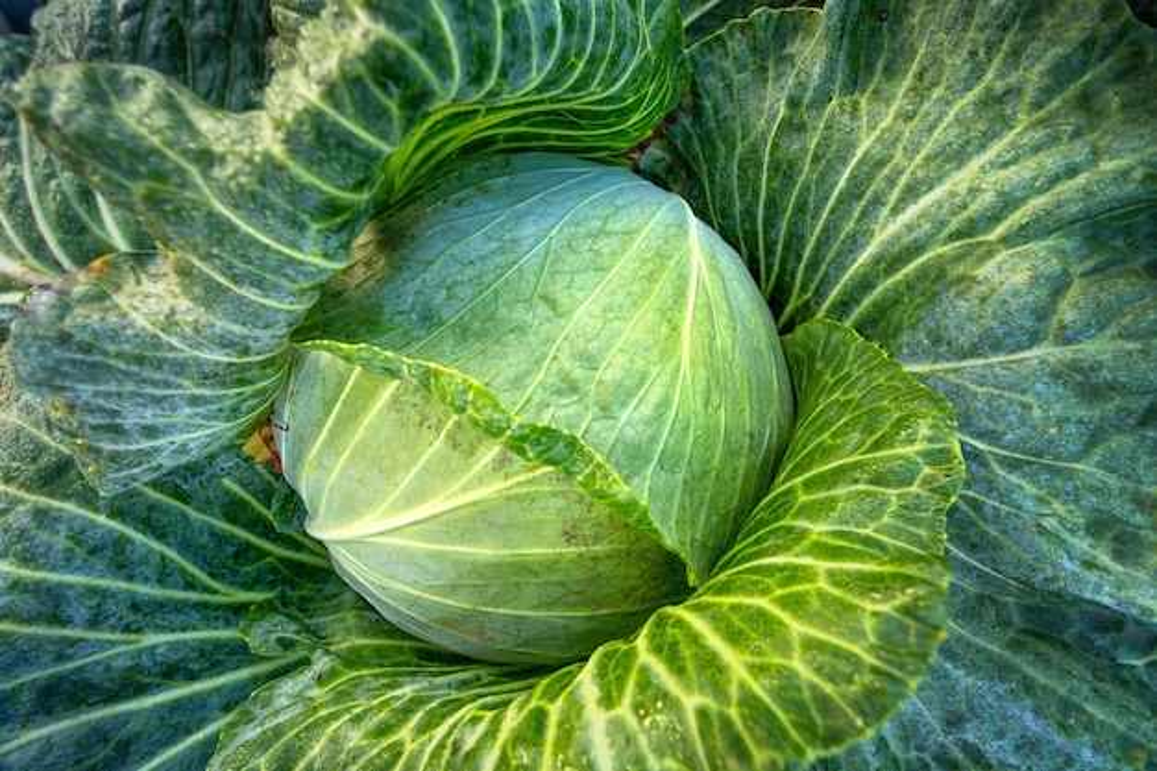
The width across the cabbage at (x=533, y=409) works out to 185 millimeters.
The depth of the cabbage at (x=533, y=409) is 444 millimeters.
